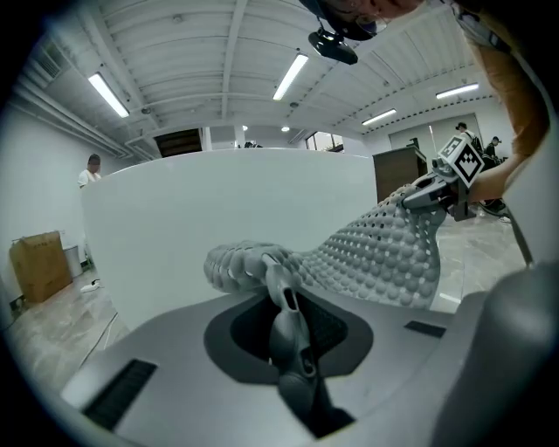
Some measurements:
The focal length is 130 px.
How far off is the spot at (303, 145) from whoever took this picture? 6.00 m
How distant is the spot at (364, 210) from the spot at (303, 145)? 6.60 m
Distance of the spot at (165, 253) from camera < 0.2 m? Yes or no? No
